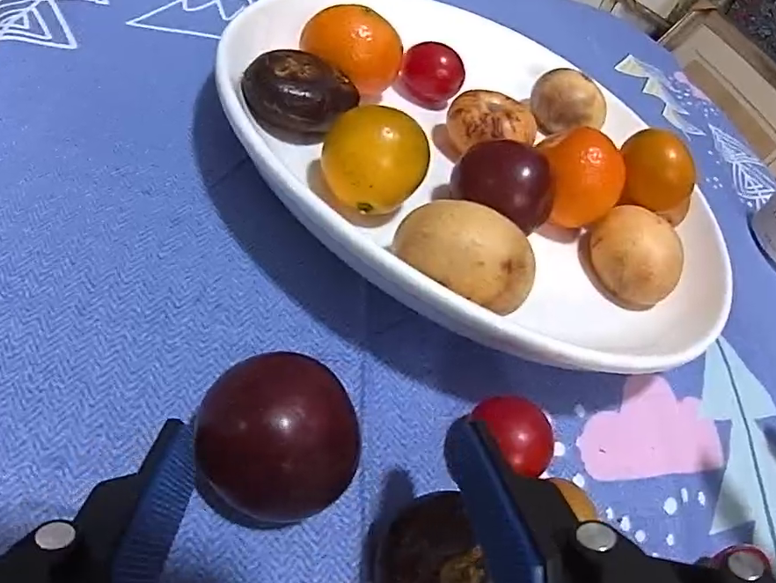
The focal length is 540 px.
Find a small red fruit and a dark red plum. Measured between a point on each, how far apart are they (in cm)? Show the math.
Small red fruit: pixel (515, 435), depth ~ 13.7 cm
Dark red plum: pixel (277, 437), depth ~ 10.1 cm
Offset across the image ~ 6.2 cm
Depth offset = 13.7 - 10.1 = 3.6 cm
Straight-line distance = sqrt(offset across the image**2 + depth offset**2) = sqrt(6.2**2 + 3.6**2) = 7.2 cm
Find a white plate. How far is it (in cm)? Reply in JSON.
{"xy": [642, 334], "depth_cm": 18.9}
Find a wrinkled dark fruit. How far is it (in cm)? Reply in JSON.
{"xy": [435, 567], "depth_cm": 11.2}
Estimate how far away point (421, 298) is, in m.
0.14
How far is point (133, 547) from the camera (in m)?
0.08
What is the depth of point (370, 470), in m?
0.14
